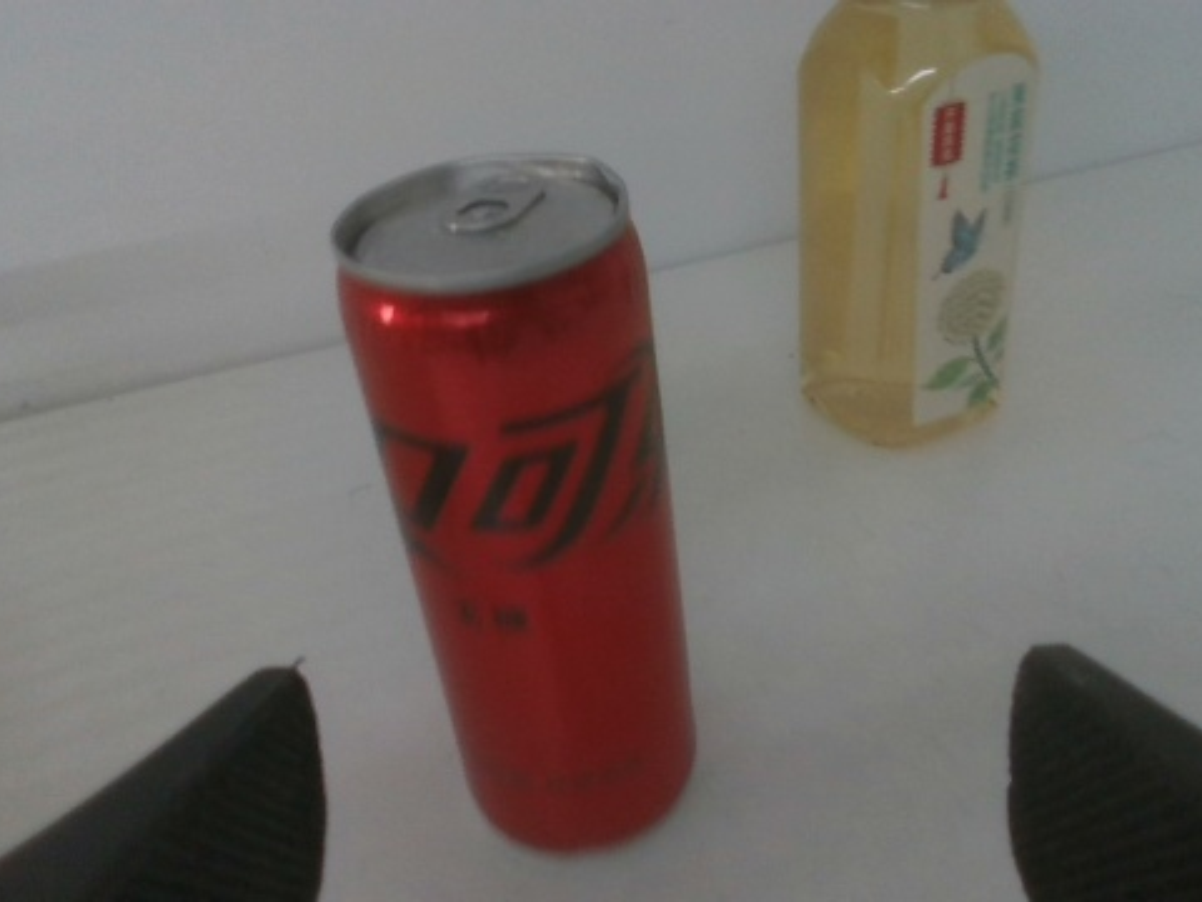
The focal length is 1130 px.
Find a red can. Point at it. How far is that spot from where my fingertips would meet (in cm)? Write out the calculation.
Where the fingertips would meet: pixel (663, 747), depth ≈ 11.9 cm
Red can: pixel (489, 251), depth ≈ 18.2 cm
Forward = object depth - fingertip depth = 18.2 - 11.9 = 6.3 cm
Right of the fingertips ≈ -2.6 cm
Down from the fingertips ≈ -6.3 cm
Distance = sqrt(forward^2 + right^2 + down^2) = sqrt(6.3^2 + (-2.6)^2 + (-6.3)^2) = 9.3 cm
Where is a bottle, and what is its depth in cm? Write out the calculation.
Location: (917, 66)
Edges: (802, 222), (1017, 222)
Apparent size = 1017 - 802 = 215 px
True size ≈ 6.4 cm
Distance from the camera = focal length * true size / apparent size = 1130 * 6.4 / 215 = 33.6 cm
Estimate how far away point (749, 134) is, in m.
0.51
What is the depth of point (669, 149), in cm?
50.5
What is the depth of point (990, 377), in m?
0.37
